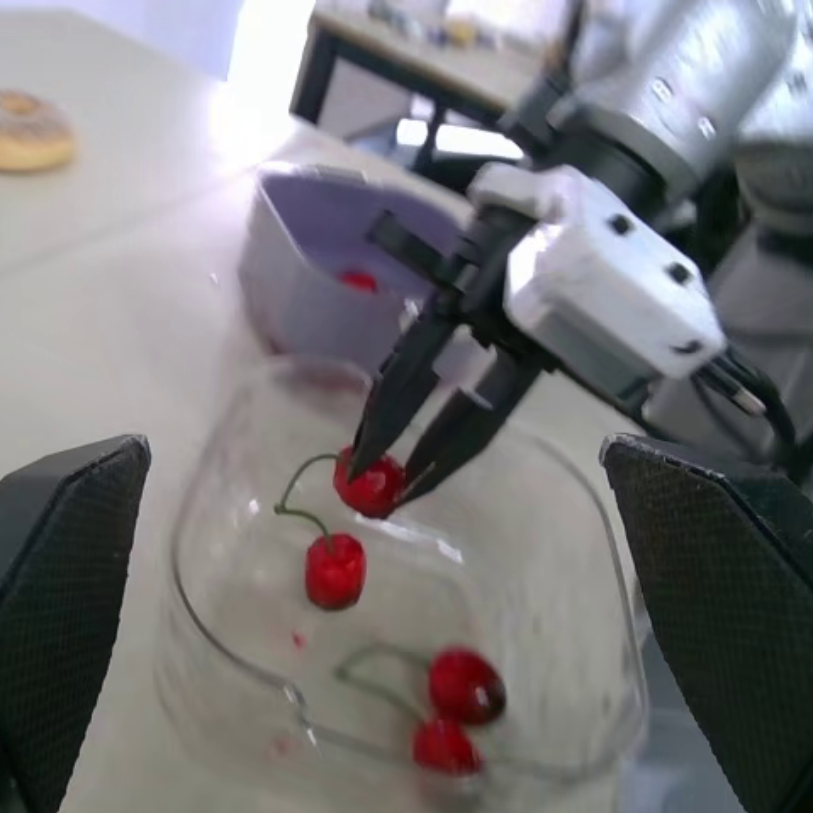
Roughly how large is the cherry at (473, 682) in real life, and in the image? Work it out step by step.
Real size ≈ 2.7 cm
Endpoints: (432, 703), (496, 671)
Size in the image = sqrt((496 - 432)^2 + (703 - 671)^2) = 72 px
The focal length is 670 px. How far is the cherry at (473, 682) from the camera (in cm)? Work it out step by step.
Distance = focal length * real size / size in the image = 670 * 2.7 / 72 = 25.1 cm
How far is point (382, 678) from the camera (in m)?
0.26
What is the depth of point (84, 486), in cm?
7.6
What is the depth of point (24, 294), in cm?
37.1
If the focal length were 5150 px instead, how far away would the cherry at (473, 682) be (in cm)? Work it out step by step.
Distance = focal length * real size / size in the image = 5150 * 2.7 / 72 = 193.1 cm
